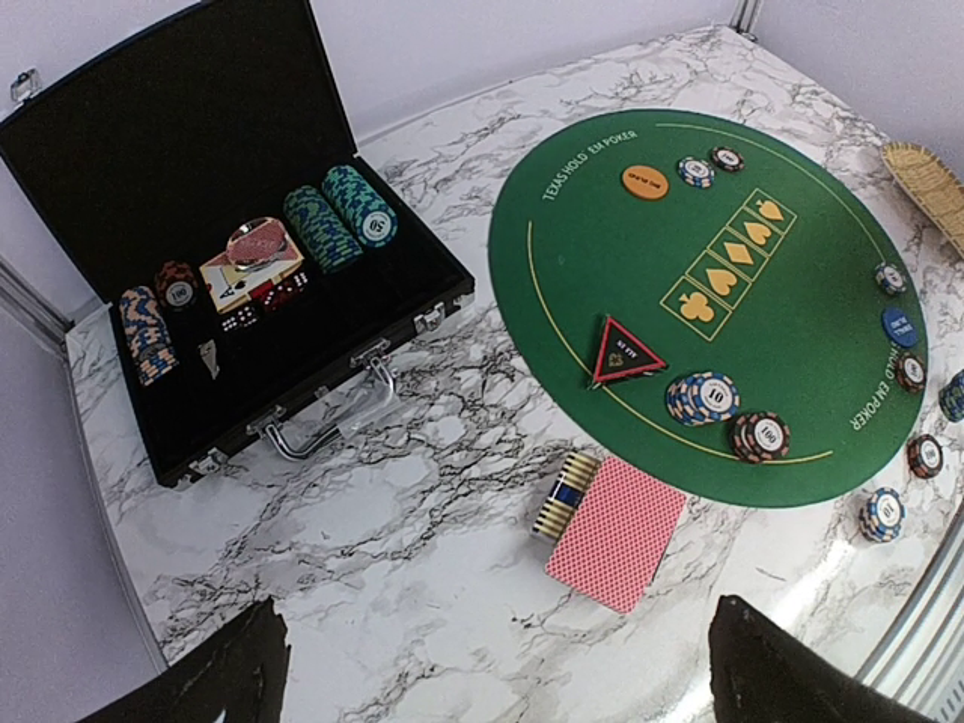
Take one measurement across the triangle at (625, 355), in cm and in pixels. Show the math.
Actual size ≈ 5.6 cm
Edges: (600, 350), (668, 365)
Apparent size = √((668 - 600)² + (365 - 350)²) = 70 px
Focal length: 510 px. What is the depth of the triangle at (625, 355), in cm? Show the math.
Distance from the camera = focal length × actual size / apparent size = 510 × 5.6 / 70 = 40.8 cm
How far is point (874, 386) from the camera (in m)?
0.384
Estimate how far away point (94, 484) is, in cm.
35.8
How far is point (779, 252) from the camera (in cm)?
45.3
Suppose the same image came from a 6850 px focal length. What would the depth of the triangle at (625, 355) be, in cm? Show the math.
Distance from the camera = focal length × actual size / apparent size = 6850 × 5.6 / 70 = 548.0 cm
